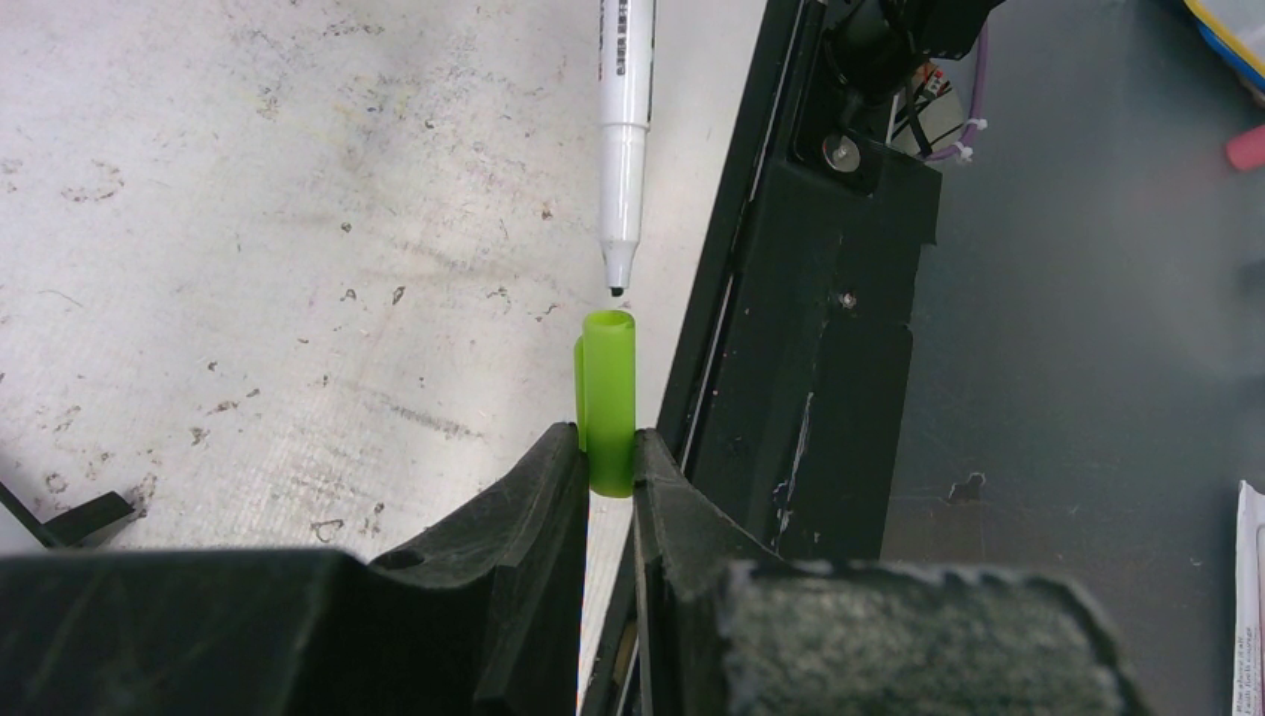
Give the depth of the white marker at pixel x=625, y=67 relative to the camera.
a: 11.3 cm
b: 19.8 cm
c: 34.9 cm
-> a: 11.3 cm
Give the depth of the green marker at pixel x=607, y=339 relative to the camera.
a: 13.1 cm
b: 6.6 cm
-> a: 13.1 cm
how long is the green marker at pixel x=607, y=339 actually, not in the image
a: 6.4 cm
b: 4.1 cm
-> b: 4.1 cm
need width of the green marker at pixel x=607, y=339
I need it in cm.
-> 1.2 cm
